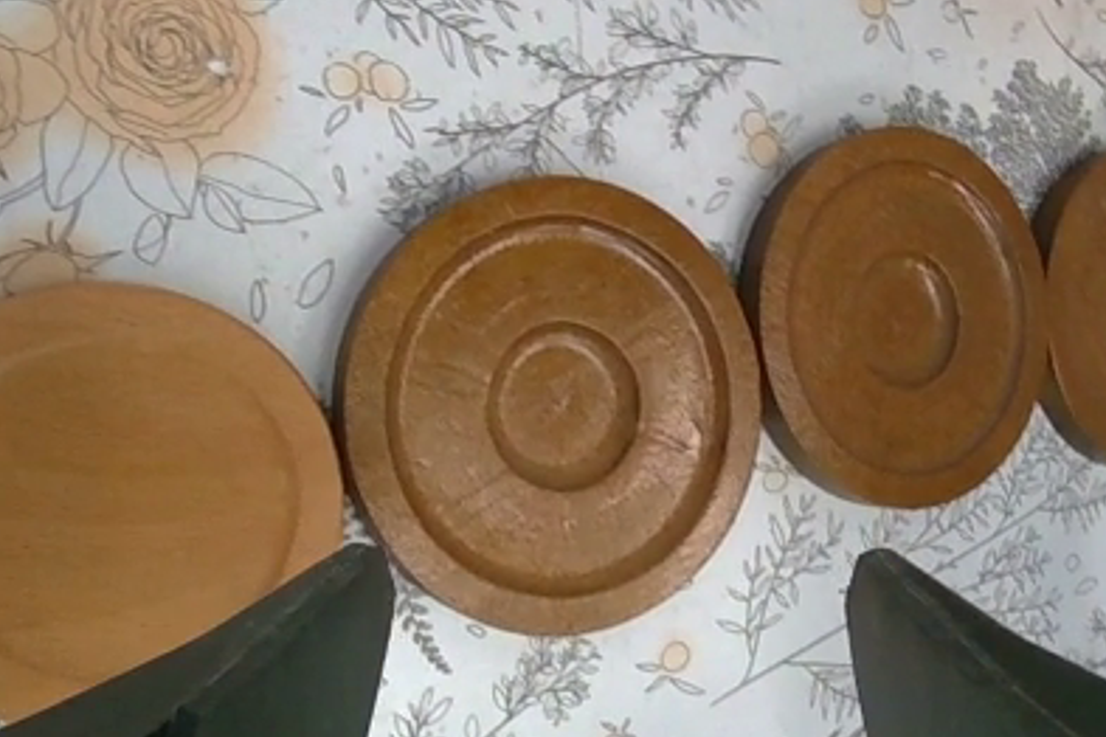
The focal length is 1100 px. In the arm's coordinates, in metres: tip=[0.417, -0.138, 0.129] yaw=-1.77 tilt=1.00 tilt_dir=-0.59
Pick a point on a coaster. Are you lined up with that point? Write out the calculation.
Coaster: at (553, 375)
Spot straight below the gripper: (381, 524)
Gap right in the picture: about 0.042 m
Gap up in the picture: about 0.034 m
Picture right, in the arm's axes = (cos(yaw), sin(yaw)) = (cos(-1.77), sin(-1.77)) = (-0.198, -0.980)
Picture up, in the arm's axes = (-sin(yaw), cos(yaw)) = (0.980, -0.198)
Move = gap right * picture right + gap up * picture up = 0.042 * (-0.198, -0.980) + 0.034 * (0.980, -0.198) = (0.025, -0.048) m
New position = tip + move = (0.417, -0.138) + (0.025, -0.048) = (0.442, -0.186) m
Length of the move = sqrt(0.025^2 + (-0.048)^2) = 0.054 m
Lined up (within 0.02 m)? 0.054 >= 0.02, so no
